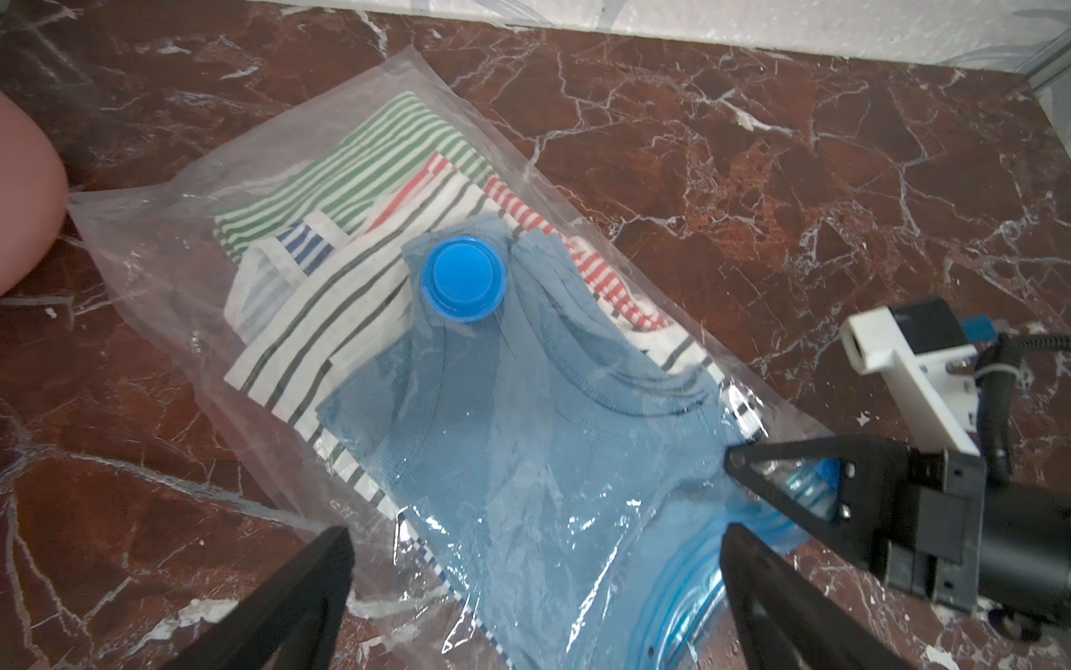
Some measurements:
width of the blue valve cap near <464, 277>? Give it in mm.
~56 millimetres
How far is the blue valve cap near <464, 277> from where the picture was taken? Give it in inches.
~9.5 inches
